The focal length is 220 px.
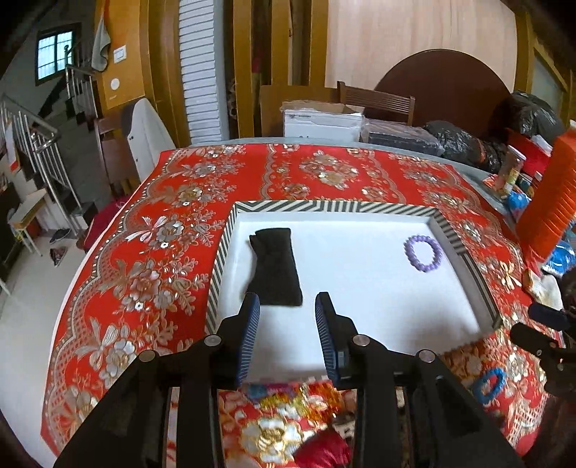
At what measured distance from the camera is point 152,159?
856mm

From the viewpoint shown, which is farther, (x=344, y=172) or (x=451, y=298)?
(x=344, y=172)

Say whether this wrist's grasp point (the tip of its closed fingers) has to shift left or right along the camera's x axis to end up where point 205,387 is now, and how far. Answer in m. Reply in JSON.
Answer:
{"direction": "left", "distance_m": 0.025}

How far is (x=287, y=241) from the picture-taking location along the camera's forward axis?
263 millimetres

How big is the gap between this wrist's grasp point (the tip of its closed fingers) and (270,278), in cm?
9.3

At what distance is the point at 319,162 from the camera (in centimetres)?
48.3

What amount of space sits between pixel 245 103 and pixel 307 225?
0.919 meters

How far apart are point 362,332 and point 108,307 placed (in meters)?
0.312

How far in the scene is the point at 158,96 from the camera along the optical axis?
77.1 centimetres

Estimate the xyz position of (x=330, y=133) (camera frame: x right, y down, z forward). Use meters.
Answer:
(0.137, -0.357, 0.655)

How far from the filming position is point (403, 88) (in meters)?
0.848

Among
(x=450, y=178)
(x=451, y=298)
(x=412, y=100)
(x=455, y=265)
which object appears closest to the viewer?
(x=451, y=298)

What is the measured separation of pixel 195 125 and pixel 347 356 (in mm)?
1238

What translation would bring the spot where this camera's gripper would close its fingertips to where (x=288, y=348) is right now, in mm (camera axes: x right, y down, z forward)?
(0, 67, 65)

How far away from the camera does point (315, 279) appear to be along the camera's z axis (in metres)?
0.254

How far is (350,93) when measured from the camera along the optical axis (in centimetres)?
77.5

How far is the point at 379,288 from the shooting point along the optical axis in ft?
0.802

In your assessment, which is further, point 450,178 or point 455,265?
point 450,178

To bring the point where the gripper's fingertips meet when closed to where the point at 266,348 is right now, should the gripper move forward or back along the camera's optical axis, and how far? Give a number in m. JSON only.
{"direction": "forward", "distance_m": 0.065}

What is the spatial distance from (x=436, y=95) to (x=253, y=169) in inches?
46.15

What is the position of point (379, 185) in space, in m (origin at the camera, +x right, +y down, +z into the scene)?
(0.190, -0.117, 0.423)

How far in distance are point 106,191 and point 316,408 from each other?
148.8cm

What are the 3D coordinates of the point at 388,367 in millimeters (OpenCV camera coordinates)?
(34, 42, 61)

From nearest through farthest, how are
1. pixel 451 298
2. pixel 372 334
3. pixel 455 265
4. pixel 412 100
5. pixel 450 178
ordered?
pixel 372 334 < pixel 451 298 < pixel 455 265 < pixel 450 178 < pixel 412 100

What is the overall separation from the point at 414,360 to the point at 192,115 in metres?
1.251

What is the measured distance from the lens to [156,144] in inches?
33.28

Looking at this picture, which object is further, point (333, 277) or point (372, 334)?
point (333, 277)
